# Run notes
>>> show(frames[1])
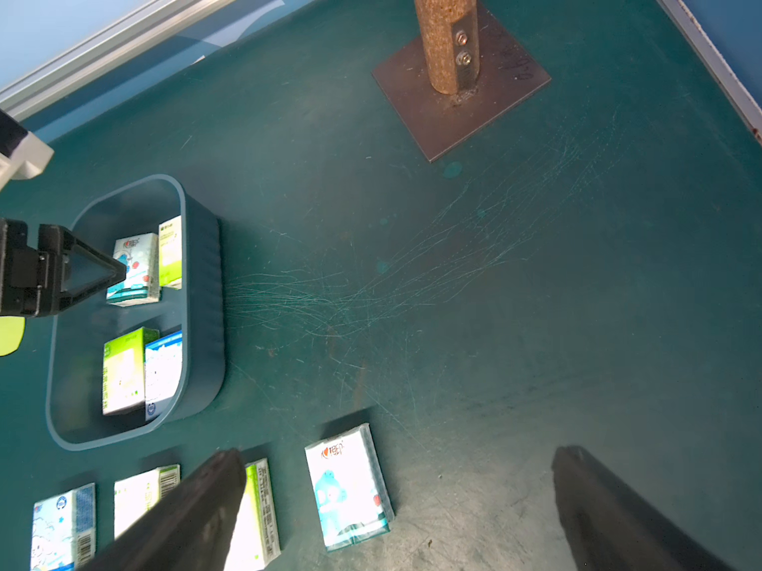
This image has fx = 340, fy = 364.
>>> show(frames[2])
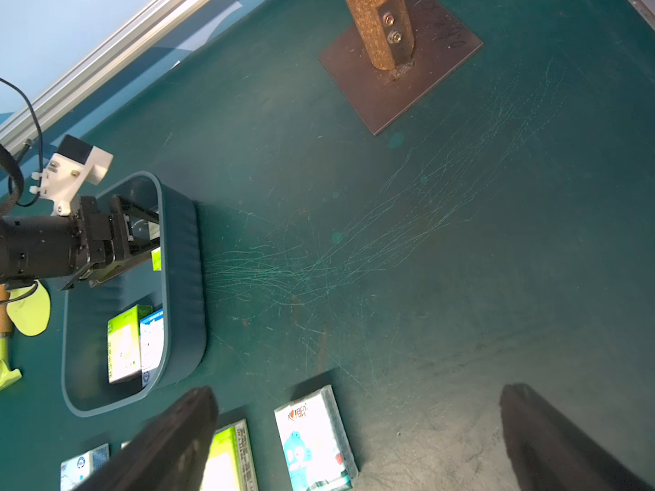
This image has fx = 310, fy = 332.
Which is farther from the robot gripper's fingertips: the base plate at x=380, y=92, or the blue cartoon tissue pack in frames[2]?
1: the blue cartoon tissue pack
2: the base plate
2
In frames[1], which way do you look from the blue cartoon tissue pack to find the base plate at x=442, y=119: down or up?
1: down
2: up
2
